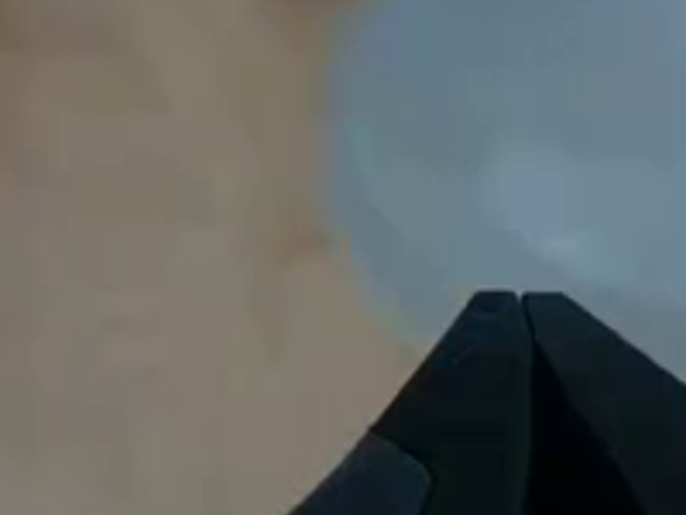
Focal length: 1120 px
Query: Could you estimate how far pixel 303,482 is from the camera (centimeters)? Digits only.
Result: 29.7
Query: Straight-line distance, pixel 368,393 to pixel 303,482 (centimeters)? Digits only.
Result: 3.0
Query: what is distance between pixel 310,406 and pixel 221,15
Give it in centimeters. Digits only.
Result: 17.7
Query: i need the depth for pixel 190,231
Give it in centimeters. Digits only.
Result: 35.6
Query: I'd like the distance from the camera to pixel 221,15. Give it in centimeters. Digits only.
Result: 42.2
